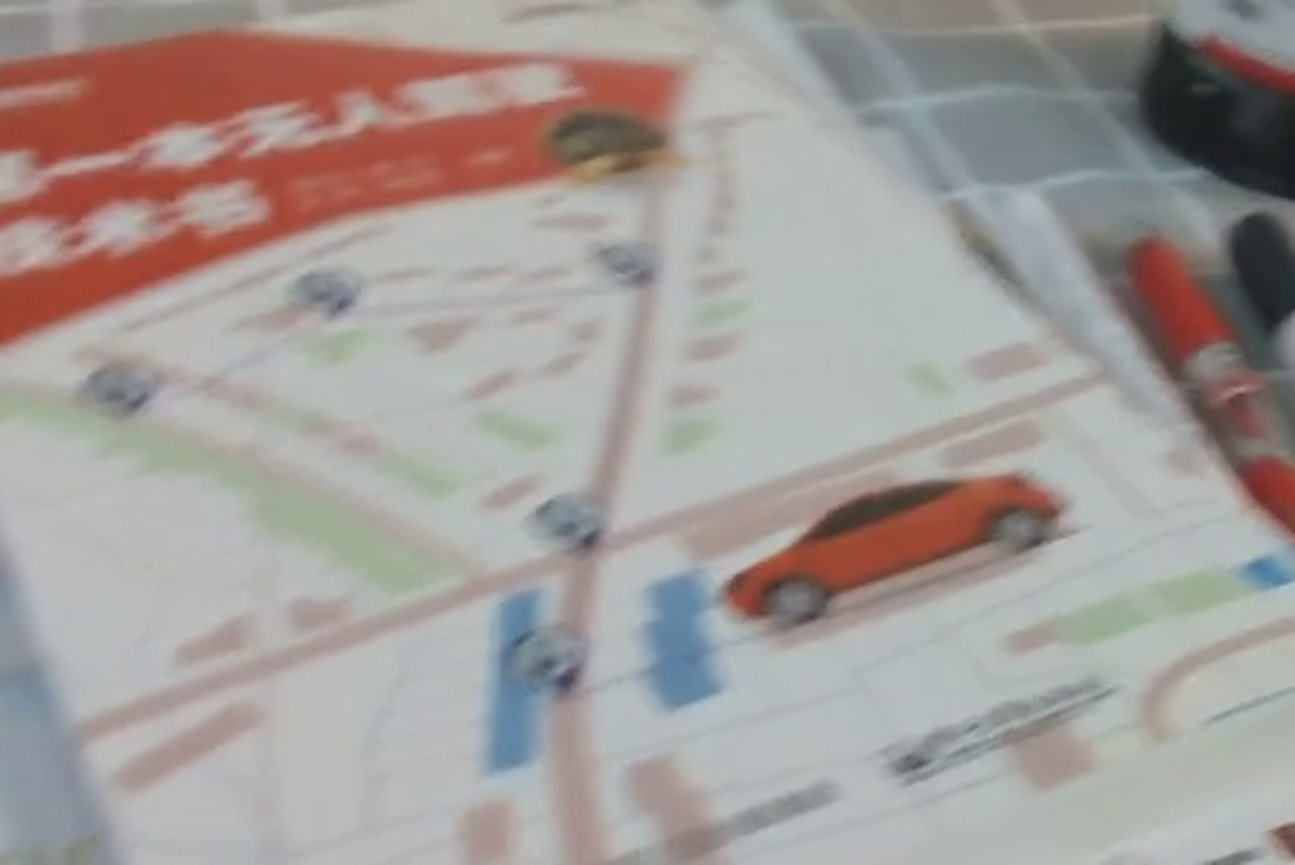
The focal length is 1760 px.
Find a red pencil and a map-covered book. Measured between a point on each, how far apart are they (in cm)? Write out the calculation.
Red pencil: at (1223, 385), depth: about 35.6 cm
Map-covered book: at (589, 572), depth: about 27.4 cm
Gap across the image: about 12.4 cm
Depth gap = 35.6 - 27.4 = 8.2 cm
Total distance = sqrt(gap across the image^2 + depth gap^2) = sqrt(12.4^2 + 8.2^2) = 14.9 cm
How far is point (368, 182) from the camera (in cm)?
33.7
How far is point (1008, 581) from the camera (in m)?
0.28
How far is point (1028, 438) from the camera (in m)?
0.31
